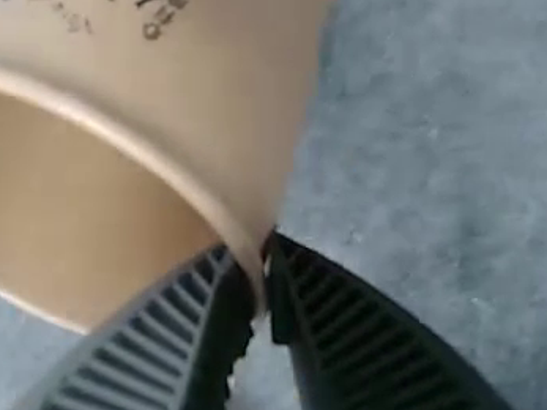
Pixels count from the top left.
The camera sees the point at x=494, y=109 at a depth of 26 centimeters.
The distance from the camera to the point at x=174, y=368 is 10 centimeters.
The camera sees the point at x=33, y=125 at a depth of 17 centimeters.
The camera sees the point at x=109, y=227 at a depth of 18 centimeters.
